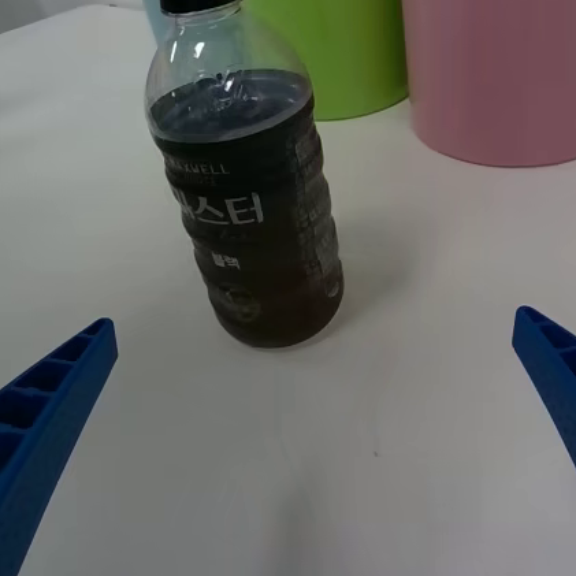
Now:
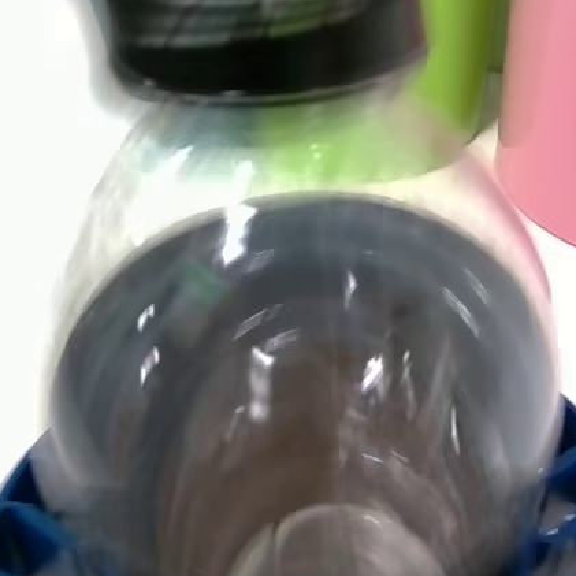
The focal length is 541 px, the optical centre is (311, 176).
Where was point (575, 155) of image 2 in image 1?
[440, 100]
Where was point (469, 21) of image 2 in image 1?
[388, 21]
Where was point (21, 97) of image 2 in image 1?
[98, 89]
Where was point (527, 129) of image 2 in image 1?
[418, 88]
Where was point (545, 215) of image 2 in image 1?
[433, 145]
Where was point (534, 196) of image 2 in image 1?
[427, 133]
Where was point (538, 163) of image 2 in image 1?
[425, 110]
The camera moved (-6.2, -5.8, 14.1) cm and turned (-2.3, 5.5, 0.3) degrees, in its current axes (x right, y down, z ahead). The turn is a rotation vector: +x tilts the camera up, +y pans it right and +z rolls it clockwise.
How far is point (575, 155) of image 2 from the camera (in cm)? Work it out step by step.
In image 1: (440, 100)
Lens distortion: small
With the camera's turn undone = (440, 100) rotated by (2.3, -5.5, -0.3) degrees = (386, 79)
Shift in x = 386 − 575 = -189 px
Pixels from centre = 386 − 311 = 75 px
Depth = (focal length × move right − pixels from centre × move ahead) / shift = (541 × (-6.2) − 75 × 14.1) / (-189) = (-3354.2 − 1057.5) / (-189) = -4411.7 / (-189) = 23.3 cm
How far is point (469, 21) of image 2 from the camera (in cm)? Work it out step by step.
In image 1: (388, 21)
Lens distortion: small
With the camera's turn undone = (388, 21) rotated by (2.3, -5.5, -0.3) degrees = (335, -2)
Shift in x = 335 − 469 = -134 px
Pixels from centre = 335 − 311 = 24 px
Depth = (focal length × move right − pixels from centre × move ahead) / shift = (541 × (-6.2) − 24 × 14.1) / (-134) = (-3354.2 − 338.4) / (-134) = -3692.6 / (-134) = 27.6 cm
